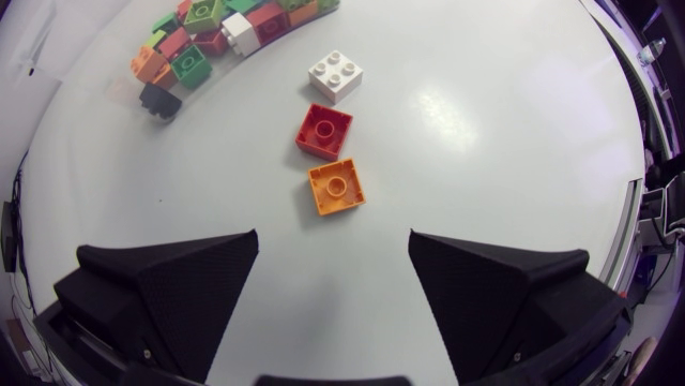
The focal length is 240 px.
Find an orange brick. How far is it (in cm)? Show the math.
Location: (334, 180)
Edges: (312, 193), (358, 180)
Size in pixels = sqrt((358 - 312)^2 + (193 - 180)^2) = 48 px
True size ≈ 3.3 cm
Distance from the camera = focal length * true size / size in pixels = 240 * 3.3 / 48 = 16.5 cm
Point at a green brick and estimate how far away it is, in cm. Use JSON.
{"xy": [191, 68], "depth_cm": 16.3}
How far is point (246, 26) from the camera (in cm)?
16.9
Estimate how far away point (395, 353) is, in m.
0.15
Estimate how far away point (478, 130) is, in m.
0.19
